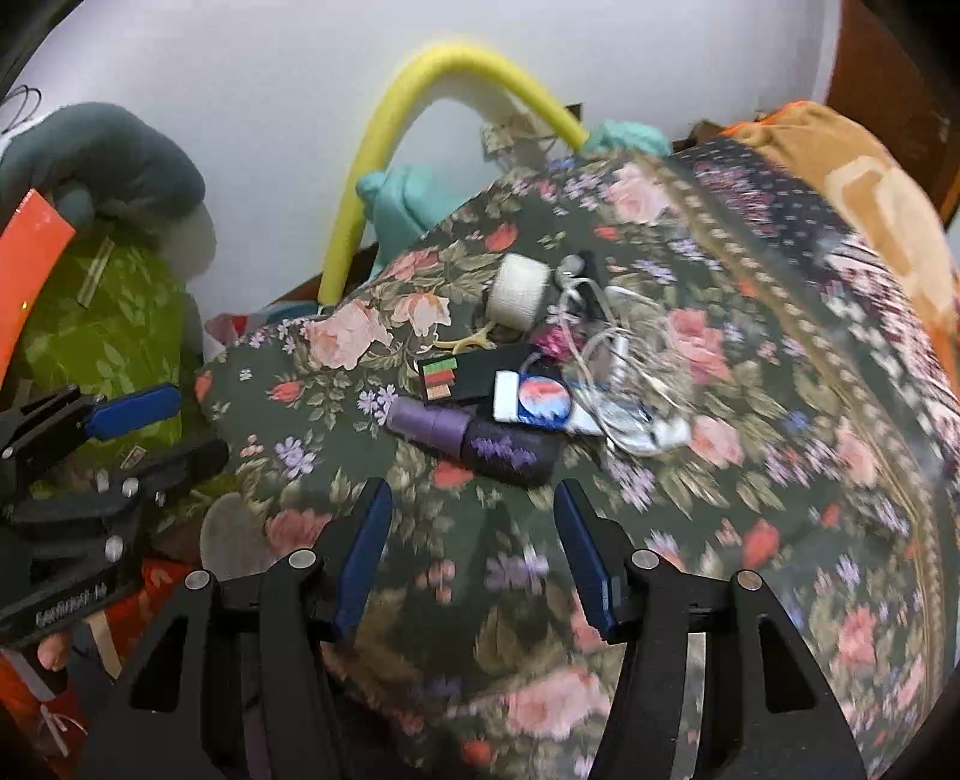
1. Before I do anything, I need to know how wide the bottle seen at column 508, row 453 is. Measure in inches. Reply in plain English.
Edge to edge, the bottle seen at column 508, row 453 spans 0.9 in.
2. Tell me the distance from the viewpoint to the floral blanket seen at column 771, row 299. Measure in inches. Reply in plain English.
The depth of the floral blanket seen at column 771, row 299 is 8.3 in.
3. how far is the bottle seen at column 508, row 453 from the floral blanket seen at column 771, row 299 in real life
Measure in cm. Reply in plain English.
The vector from the floral blanket seen at column 771, row 299 to the bottle seen at column 508, row 453 has a length of 25.0 cm.
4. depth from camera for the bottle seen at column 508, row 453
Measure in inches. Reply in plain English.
In camera coordinates, the bottle seen at column 508, row 453 has a depth of 6.3 in.
